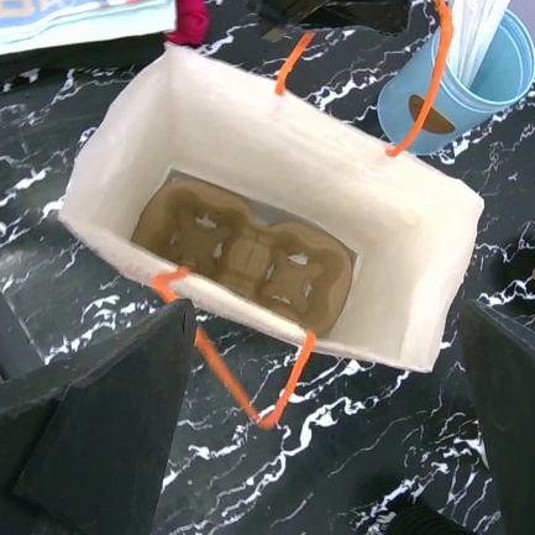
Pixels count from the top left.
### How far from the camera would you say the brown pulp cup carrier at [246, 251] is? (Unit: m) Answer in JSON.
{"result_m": 0.480}

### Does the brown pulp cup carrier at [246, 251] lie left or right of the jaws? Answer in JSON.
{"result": "left"}

